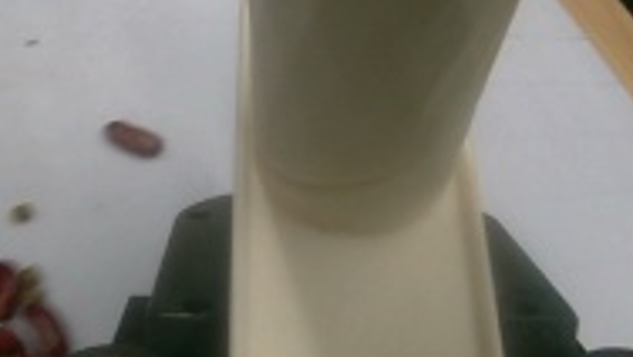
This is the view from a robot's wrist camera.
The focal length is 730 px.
The estimated depth of the surface at (590, 264) from the camera is 270 millimeters.
Of the surface at (489, 345) and the surface at (149, 8), the lower depth value goes to the surface at (489, 345).
The surface at (547, 301) appears at a camera distance of 87 millimeters.
With the surface at (341, 156) set to zero depth, the surface at (234, 28) sits at 186 millimeters.
The vector from the surface at (341, 156) to the surface at (590, 264) has a length of 212 millimeters.
The real-world distance between the surface at (234, 28) and the surface at (415, 210) is approximately 194 millimeters.
